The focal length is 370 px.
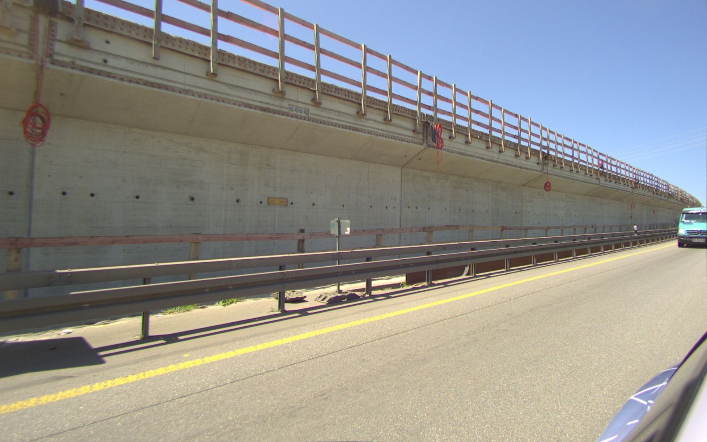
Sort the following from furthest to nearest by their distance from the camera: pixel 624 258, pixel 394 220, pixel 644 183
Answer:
pixel 644 183
pixel 624 258
pixel 394 220

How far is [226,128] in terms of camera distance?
28.4 ft

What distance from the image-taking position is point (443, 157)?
45.2 feet

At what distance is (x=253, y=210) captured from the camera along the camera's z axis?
31.0 ft

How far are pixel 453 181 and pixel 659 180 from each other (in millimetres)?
36692

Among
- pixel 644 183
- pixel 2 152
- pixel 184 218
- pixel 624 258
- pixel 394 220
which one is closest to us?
pixel 2 152

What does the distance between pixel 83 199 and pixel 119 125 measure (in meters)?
1.62

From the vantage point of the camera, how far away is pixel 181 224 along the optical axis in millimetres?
8310

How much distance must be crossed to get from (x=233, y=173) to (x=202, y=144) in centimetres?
96

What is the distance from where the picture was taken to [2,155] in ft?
20.9

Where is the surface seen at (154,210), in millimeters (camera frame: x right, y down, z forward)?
(-4229, -138, 7957)

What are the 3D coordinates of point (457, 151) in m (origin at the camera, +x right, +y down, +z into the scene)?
(4.14, -2.36, 13.86)

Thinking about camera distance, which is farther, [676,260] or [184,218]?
[676,260]

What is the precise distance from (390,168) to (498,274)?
4.95m

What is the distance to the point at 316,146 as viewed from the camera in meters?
10.5

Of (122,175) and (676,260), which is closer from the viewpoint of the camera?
(122,175)

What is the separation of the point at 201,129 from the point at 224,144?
2.30ft

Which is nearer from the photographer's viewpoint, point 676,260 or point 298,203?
point 298,203

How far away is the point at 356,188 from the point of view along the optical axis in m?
11.8

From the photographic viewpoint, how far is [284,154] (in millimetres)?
10072

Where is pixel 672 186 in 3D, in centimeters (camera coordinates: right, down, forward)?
(3987, -356, 4496)

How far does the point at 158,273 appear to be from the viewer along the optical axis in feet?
15.5

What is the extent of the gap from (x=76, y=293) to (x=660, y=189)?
49478mm
